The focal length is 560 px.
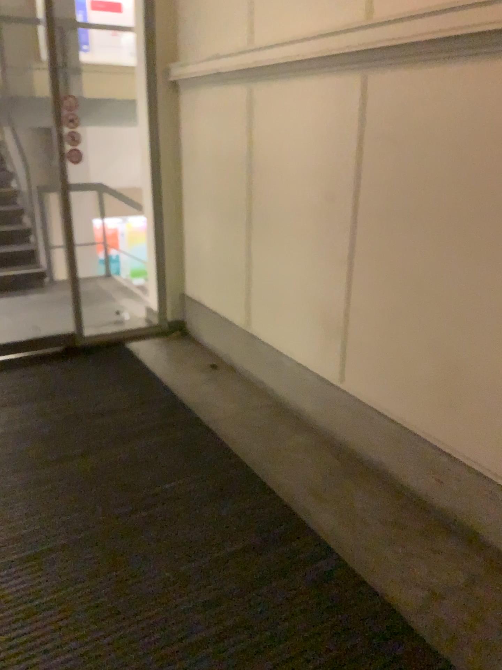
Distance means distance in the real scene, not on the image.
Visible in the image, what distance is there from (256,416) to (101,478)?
2.97 ft

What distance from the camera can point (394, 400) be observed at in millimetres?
2373

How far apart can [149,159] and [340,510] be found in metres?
2.97

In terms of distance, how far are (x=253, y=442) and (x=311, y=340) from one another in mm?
586

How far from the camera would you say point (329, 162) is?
8.19ft

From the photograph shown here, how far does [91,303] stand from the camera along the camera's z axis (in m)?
4.94

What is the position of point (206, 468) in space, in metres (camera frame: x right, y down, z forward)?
(-0.20, 0.64, 2.56)

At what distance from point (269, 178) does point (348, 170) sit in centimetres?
65

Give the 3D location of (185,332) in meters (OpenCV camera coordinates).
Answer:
(-0.49, 0.04, 4.26)

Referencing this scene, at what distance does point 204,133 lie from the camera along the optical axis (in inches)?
139

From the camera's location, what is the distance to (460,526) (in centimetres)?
214

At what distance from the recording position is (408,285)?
2.20m

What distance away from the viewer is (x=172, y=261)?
169 inches

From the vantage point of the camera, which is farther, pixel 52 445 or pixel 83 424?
pixel 83 424

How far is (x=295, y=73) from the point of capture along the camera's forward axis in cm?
261

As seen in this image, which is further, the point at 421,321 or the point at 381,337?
the point at 381,337

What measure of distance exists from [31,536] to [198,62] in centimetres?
272

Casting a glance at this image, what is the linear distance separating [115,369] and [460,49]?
8.67ft

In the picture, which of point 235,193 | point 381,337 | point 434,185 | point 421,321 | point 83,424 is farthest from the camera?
point 235,193

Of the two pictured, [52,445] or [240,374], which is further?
[240,374]

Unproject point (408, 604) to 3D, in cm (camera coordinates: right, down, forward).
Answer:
(51, 89, 181)

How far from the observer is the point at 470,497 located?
2.08 m

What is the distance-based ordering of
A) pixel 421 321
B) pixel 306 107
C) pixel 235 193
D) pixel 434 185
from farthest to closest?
pixel 235 193 > pixel 306 107 > pixel 421 321 > pixel 434 185
